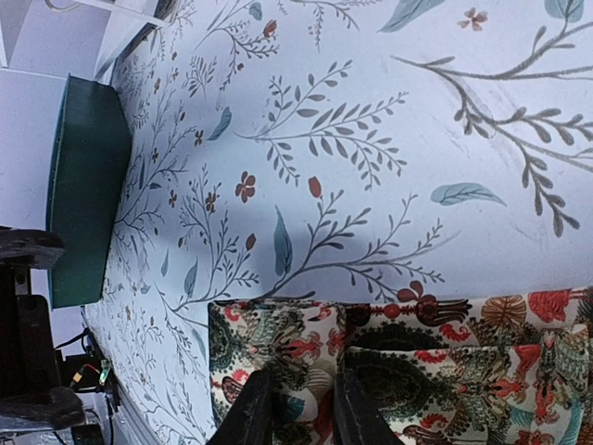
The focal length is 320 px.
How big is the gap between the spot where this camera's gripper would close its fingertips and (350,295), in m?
0.04

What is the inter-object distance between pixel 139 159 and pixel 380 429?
31.5cm

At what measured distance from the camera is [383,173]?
0.11 m

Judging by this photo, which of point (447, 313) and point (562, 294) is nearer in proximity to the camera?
point (562, 294)

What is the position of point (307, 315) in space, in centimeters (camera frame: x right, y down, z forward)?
(0.3, 2.9, 9.3)

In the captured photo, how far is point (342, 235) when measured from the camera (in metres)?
0.12

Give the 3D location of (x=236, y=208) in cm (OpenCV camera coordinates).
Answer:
(-3.4, -0.7, 17.1)

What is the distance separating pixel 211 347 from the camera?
110 mm

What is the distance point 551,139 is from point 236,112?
0.16 meters

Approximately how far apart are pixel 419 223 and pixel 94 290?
468mm

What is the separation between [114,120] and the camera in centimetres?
32.2

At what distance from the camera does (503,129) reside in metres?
0.08

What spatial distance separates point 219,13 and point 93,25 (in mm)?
608

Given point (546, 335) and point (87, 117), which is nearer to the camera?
point (546, 335)

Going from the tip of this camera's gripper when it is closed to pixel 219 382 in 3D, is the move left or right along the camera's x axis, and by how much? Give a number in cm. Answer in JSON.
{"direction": "left", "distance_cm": 3.1}

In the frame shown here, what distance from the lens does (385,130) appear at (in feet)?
0.36

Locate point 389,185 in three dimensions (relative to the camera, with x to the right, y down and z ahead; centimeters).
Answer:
(3.3, -1.2, 10.9)

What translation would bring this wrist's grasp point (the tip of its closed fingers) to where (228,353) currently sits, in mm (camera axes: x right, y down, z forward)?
(-26, -6, 9)

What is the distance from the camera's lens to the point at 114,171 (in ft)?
1.03

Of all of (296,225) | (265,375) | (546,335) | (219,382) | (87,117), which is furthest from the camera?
(87,117)

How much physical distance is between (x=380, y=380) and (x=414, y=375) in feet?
0.04

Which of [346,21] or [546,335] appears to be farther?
[346,21]

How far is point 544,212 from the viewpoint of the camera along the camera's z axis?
7.3cm

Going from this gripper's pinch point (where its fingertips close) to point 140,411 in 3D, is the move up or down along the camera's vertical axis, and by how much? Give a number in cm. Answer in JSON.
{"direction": "down", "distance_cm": 18.6}

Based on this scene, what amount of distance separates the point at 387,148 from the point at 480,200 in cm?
3.9

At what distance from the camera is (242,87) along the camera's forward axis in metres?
0.17

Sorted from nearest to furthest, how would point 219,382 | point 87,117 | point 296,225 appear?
point 219,382 → point 296,225 → point 87,117
